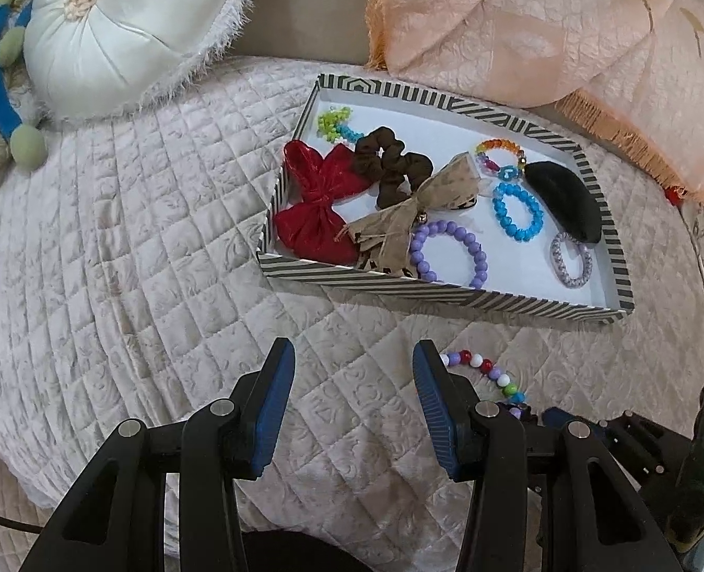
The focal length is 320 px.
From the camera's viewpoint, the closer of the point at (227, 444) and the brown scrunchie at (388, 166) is the point at (227, 444).
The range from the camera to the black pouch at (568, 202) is twenty-six centimetres.
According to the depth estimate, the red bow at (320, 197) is twenty-three centimetres from the camera.
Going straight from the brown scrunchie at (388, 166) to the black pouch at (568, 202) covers nineteen centimetres.
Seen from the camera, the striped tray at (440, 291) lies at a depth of twenty-one centimetres.
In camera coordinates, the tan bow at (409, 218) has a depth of twenty-three centimetres.
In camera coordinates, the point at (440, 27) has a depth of twenty-nine centimetres.
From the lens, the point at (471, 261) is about twenty-five centimetres away.
